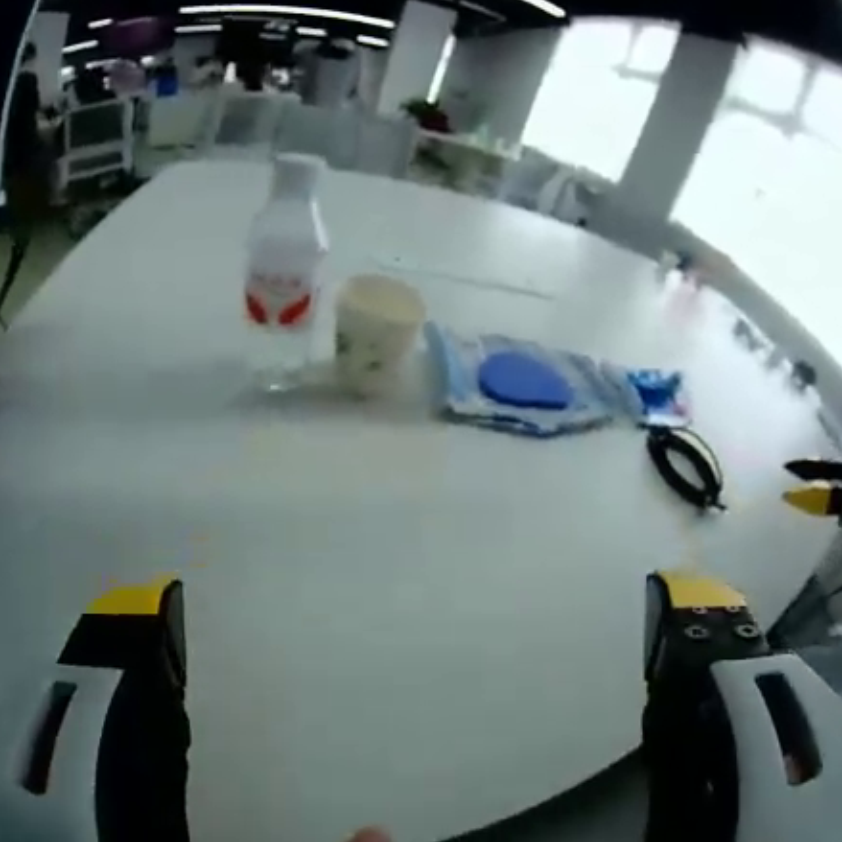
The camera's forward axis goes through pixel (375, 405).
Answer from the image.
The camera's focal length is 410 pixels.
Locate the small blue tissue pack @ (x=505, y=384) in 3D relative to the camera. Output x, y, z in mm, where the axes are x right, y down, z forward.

(98, -24, 378)

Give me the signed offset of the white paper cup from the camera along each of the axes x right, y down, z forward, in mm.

(-14, -74, 300)

